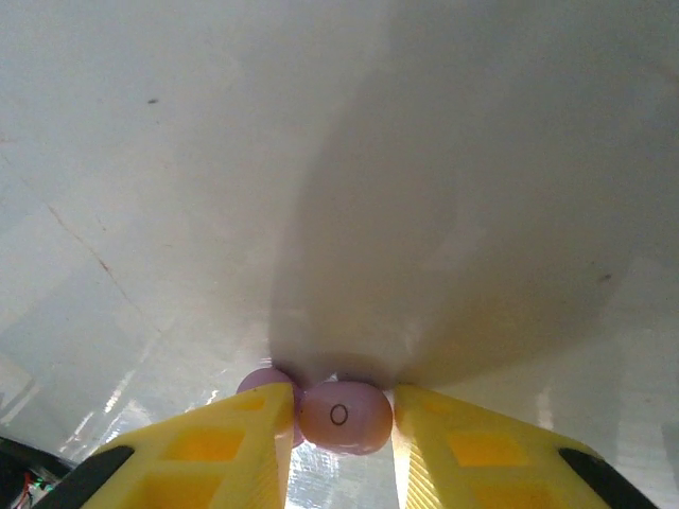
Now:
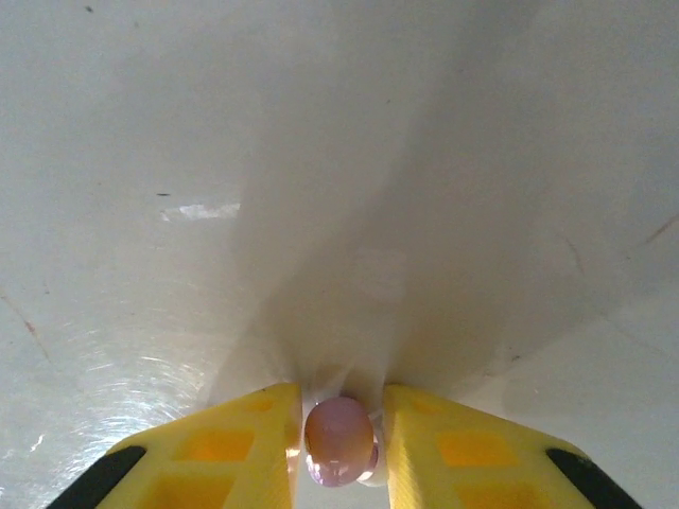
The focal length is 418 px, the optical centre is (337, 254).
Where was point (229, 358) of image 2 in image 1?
[265, 291]
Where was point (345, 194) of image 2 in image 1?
[320, 55]
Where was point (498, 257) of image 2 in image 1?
[544, 113]
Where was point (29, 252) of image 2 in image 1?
[77, 187]
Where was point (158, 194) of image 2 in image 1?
[147, 100]
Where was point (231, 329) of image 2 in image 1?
[256, 255]
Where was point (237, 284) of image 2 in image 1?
[246, 200]
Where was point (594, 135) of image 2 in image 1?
out of view
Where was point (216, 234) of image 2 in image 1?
[210, 140]
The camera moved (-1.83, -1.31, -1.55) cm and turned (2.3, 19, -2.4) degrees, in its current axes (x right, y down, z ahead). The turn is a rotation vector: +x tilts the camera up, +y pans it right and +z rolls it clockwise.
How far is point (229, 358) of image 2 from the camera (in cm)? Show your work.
Same point in image 1: (265, 291)
Lens distortion: small
Without the rotation = (265, 291) rotated by (-2.3, -19, 2.4) degrees = (105, 307)
Disparity in x = 105 − 229 = -124 px
Pixels from centre = 105 − 337 = -232 px
Depth = (focal length × move right − pixels from centre × move ahead) ÷ disparity = (418 × (-1.83) − (-232) × (-1.55)) ÷ (-124) = (-764.94 − 359.6) ÷ (-124) = -1124.54 ÷ (-124) = 9.1 cm
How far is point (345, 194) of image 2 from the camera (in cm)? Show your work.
Same point in image 1: (320, 55)
Lens distortion: small
Without the rotation = (320, 55) rotated by (-2.3, -19, 2.4) degrees = (184, 59)
Disparity in x = 184 − 345 = -161 px
Pixels from centre = 184 − 337 = -153 px
Depth = (focal length × move right − pixels from centre × move ahead) ÷ disparity = (418 × (-1.83) − (-153) × (-1.55)) ÷ (-161) = (-764.94 − 237.15) ÷ (-161) = -1002.09 ÷ (-161) = 6.2 cm
